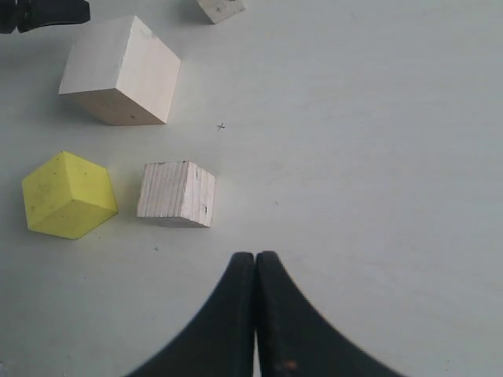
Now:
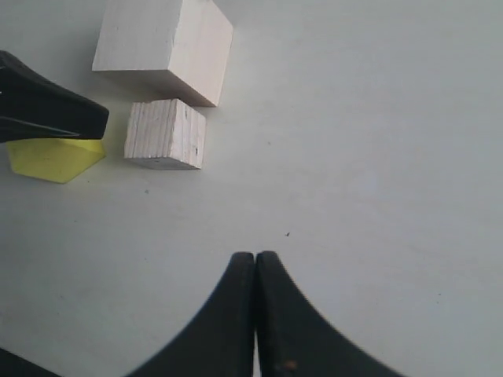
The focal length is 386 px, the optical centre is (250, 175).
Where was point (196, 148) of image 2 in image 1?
[205, 206]
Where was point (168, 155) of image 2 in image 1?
[179, 214]
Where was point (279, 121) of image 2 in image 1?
[286, 181]
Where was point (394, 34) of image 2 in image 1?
[392, 102]
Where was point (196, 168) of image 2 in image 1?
[205, 226]
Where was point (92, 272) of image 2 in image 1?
[98, 331]
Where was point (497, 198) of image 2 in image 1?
[501, 261]
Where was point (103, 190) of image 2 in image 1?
[113, 247]
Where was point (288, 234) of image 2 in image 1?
hidden
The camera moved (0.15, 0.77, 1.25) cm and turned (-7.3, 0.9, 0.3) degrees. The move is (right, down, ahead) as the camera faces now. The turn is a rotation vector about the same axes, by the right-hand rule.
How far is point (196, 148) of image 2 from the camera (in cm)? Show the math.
Same point in image 1: (205, 206)
Lens distortion: small
Corrected for the turn = (205, 206) rotated by (7.3, -0.9, -0.3) degrees = (199, 157)
Parallax in y = 157 − 148 = 9 px, too small to triangulate
Depth ≈ 34.0 cm
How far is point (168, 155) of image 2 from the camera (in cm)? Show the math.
Same point in image 1: (179, 214)
Lens distortion: small
Corrected for the turn = (179, 214) rotated by (7.3, -0.9, -0.3) degrees = (173, 165)
Parallax in y = 165 − 155 = 10 px
Pixels from centre = 165 − 175 = -10 px
Depth = (focal length × move down − pixels from centre × move ahead) ÷ parallax = (386 × 0.77 − (-10) × 1.25) ÷ 10 = (297.22 − (-12.5)) ÷ 10 = 309.72 ÷ 10 = 31.0 cm
